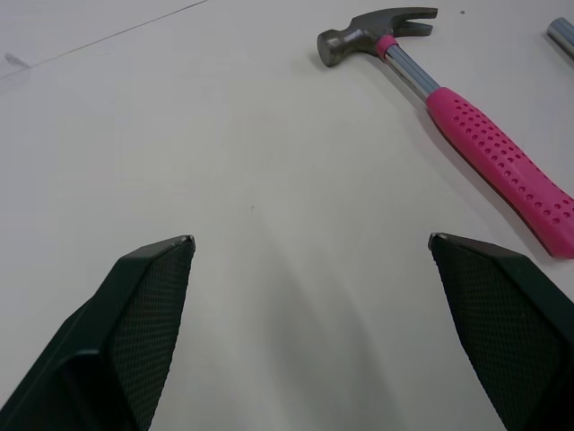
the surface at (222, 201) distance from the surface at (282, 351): 8.2 centimetres
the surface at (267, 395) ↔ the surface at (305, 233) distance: 7.3 centimetres
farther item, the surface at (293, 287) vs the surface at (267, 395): The surface at (293, 287)
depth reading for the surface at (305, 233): 17.4 centimetres
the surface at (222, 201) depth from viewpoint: 18.9 centimetres
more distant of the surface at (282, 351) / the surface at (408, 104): The surface at (408, 104)
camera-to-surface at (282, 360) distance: 14.6 centimetres
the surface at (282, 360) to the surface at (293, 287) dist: 3.1 centimetres
